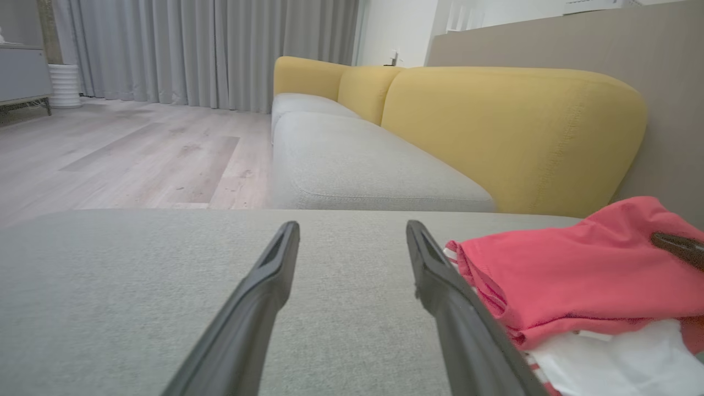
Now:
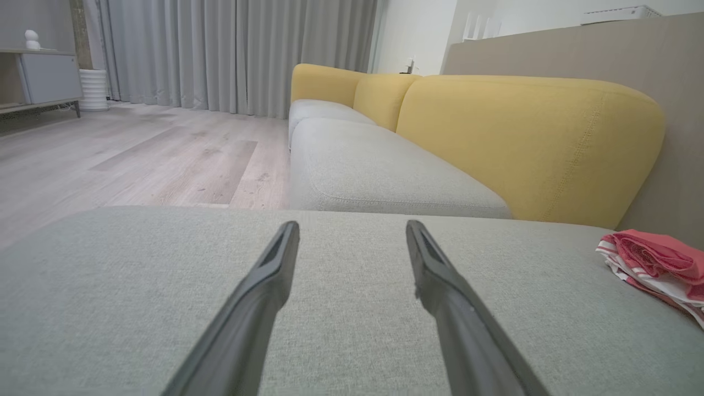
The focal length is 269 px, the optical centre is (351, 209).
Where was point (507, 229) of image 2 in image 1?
[492, 224]
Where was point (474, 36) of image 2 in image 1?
[457, 27]
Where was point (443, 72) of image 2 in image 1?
[427, 64]
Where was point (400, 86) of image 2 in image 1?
[384, 79]
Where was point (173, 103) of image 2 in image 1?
[151, 98]
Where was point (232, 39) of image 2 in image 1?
[210, 31]
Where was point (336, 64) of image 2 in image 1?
[320, 56]
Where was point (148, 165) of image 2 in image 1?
[123, 164]
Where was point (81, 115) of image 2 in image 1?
[52, 112]
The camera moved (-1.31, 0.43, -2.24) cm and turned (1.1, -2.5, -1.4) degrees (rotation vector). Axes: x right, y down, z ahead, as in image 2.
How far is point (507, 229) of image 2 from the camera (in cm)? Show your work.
Same point in image 1: (492, 224)
Lens distortion: small
Without the rotation = (492, 224) rotated by (-1.1, 2.5, 1.4) degrees = (507, 233)
Shift in y = 233 − 229 = 4 px, too small to triangulate
Depth ≈ 46.0 cm
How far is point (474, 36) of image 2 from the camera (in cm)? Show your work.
Same point in image 1: (457, 27)
Lens distortion: small
Without the rotation = (457, 27) rotated by (-1.1, 2.5, 1.4) degrees = (474, 34)
Shift in y = 34 − 36 = -2 px, too small to triangulate
Depth ≈ 166.6 cm
